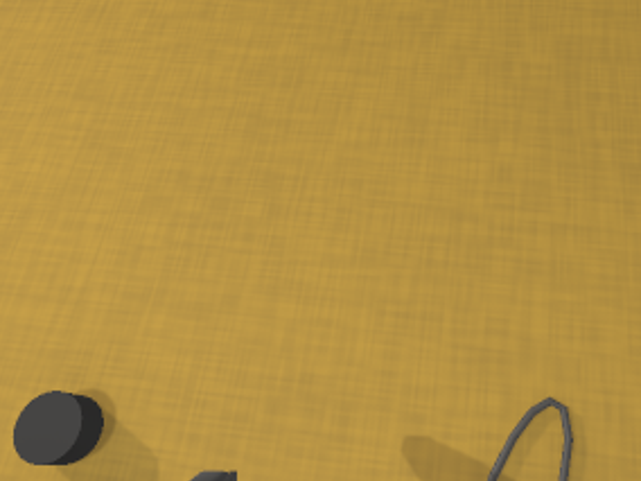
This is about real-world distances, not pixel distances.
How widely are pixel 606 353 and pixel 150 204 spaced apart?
0.199 meters

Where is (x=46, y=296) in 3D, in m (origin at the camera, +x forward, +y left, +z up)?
(0.268, 0.110, -0.022)

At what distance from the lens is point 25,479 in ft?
0.797

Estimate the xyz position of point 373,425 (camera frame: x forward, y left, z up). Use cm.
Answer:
(22.2, -2.0, -6.7)

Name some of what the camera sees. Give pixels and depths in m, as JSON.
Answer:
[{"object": "cap", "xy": [57, 430], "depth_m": 0.231}]

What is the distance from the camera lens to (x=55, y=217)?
281 millimetres

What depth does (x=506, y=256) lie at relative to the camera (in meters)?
0.232

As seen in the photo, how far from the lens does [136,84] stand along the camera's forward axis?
0.300 m

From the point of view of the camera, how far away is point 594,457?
20.2cm

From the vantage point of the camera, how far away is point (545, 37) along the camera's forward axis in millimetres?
264

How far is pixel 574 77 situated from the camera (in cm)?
25.3

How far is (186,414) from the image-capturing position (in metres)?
0.239
